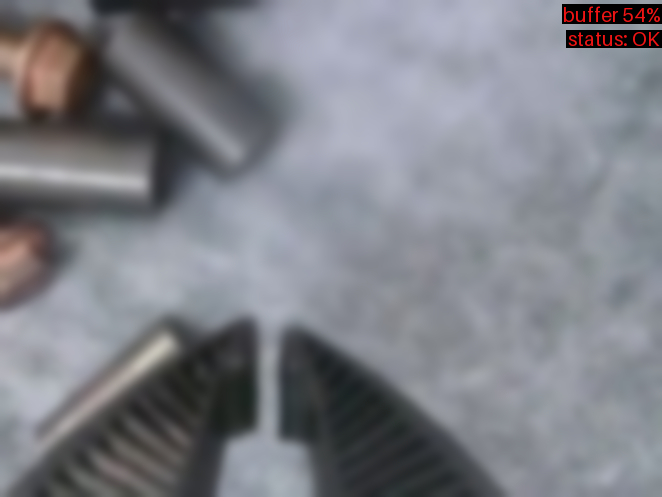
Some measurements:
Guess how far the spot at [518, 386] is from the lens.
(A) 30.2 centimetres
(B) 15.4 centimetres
B
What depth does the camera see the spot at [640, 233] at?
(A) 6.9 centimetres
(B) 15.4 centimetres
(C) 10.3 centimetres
B
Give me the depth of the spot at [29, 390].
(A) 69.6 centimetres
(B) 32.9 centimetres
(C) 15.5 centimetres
C
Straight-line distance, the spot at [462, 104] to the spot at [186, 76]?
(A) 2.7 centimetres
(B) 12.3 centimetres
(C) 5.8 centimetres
C
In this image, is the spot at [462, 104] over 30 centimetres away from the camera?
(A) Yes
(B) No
B
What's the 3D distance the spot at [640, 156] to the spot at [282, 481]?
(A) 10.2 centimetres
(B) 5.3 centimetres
A
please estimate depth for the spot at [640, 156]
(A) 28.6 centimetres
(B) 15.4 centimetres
B
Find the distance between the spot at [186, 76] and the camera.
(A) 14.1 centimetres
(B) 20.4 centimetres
A
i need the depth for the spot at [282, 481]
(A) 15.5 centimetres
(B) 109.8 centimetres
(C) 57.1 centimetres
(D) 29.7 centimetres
A
